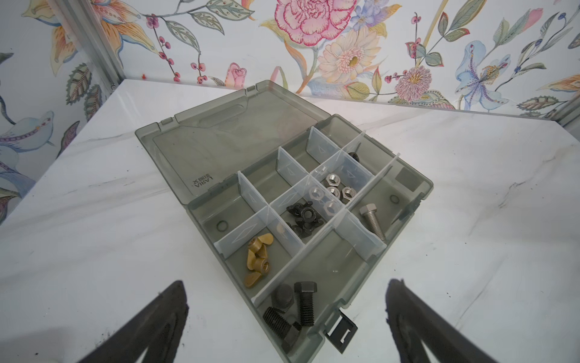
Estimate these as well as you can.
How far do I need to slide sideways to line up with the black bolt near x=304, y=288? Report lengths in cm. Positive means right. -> +2.2
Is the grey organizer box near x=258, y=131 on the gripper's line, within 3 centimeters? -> No.
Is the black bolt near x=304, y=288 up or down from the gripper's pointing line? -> down
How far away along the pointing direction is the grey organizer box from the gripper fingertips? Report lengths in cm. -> 33.0
